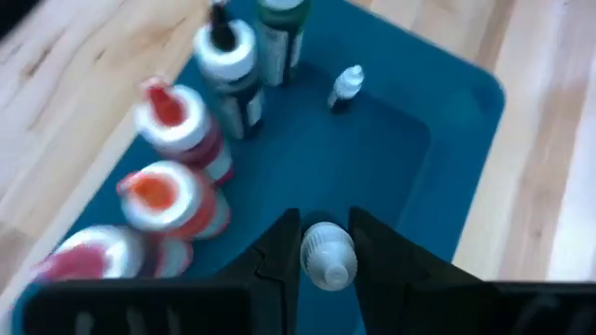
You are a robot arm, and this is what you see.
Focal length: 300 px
the depth at the tiny white-capped bottle located at [328, 256] in cm? Roughly is fine.
8 centimeters

what is distance of point [229, 20] to the camera
Give it in cm. Roughly is fine.
13 centimeters

So how far away from us is point [308, 147] in this picture in cm? Roughly is fine.
24 centimeters

Using depth, how far is point [372, 177] from the tiny white-capped bottle located at [328, 256] in cm? Roughly is fine.
16 centimeters

